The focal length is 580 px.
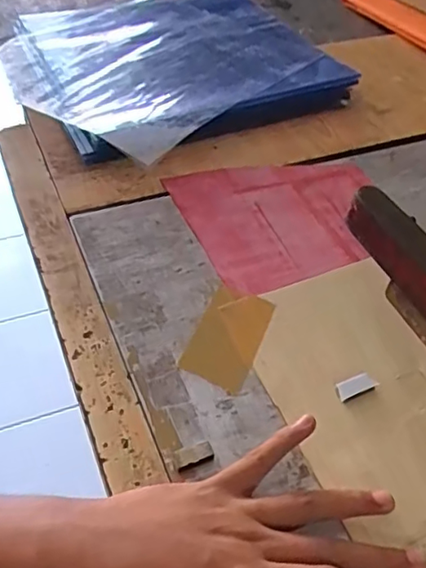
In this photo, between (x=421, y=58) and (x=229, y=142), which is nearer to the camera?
(x=229, y=142)

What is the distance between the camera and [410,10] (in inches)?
32.97

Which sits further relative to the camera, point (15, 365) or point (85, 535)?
point (15, 365)

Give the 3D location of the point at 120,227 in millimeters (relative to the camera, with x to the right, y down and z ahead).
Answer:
(-78, -48, 489)

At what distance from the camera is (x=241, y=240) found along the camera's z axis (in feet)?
1.580

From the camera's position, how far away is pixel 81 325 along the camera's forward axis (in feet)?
1.401

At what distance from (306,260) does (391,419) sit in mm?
152

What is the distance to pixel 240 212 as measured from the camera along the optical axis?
1.676ft

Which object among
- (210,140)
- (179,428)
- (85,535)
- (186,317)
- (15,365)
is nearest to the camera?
(85,535)

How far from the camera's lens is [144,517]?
302 mm

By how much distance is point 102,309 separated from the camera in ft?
1.428

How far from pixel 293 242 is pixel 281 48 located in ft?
1.072

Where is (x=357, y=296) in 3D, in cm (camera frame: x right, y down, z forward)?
(11.3, 1.0, 45.1)

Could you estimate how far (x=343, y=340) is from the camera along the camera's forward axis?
1.371 ft

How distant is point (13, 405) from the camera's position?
4.438 feet

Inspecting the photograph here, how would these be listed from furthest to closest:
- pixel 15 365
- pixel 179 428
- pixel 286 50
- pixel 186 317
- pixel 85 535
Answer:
1. pixel 15 365
2. pixel 286 50
3. pixel 186 317
4. pixel 179 428
5. pixel 85 535

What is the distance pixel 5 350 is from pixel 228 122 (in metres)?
1.016

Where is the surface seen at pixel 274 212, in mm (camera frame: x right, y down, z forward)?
(56, -66, 524)

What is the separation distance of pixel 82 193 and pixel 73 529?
1.018 feet

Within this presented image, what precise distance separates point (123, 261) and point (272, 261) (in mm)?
121

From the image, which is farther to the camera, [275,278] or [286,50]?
[286,50]

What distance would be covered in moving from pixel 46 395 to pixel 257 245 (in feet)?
3.297

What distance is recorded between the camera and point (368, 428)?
0.379m
